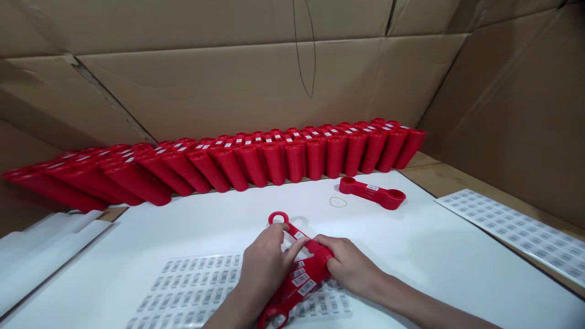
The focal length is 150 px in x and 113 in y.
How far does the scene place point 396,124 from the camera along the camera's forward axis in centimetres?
47.9

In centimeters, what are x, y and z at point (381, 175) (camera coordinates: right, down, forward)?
(27.5, 5.8, 48.5)

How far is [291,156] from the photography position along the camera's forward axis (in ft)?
1.330

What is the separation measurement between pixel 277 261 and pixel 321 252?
0.222 feet

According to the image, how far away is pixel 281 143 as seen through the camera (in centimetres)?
40.0

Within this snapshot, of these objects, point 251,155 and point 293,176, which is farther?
point 293,176

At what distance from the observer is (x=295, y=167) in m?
0.433

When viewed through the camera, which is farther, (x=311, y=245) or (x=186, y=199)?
(x=186, y=199)

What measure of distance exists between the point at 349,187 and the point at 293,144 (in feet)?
0.695

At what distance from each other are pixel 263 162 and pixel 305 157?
12.3 cm

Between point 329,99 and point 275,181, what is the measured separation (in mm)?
386

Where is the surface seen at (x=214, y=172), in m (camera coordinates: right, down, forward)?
(-0.235, 0.038, 0.418)

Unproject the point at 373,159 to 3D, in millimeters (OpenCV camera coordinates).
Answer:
(231, -12, 452)

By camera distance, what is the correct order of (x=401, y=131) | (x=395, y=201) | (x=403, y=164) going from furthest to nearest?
(x=403, y=164) > (x=401, y=131) > (x=395, y=201)

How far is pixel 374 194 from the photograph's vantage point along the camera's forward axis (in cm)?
36.9

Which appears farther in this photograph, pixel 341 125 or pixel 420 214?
pixel 341 125

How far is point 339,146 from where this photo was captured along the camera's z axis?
15.96 inches

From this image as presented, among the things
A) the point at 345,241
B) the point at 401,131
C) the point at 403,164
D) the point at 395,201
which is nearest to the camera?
the point at 345,241

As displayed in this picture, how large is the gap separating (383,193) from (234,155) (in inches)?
15.24

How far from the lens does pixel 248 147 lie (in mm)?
389

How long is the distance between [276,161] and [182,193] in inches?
12.79

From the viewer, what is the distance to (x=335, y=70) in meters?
0.424

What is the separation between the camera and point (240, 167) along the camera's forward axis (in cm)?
41.0
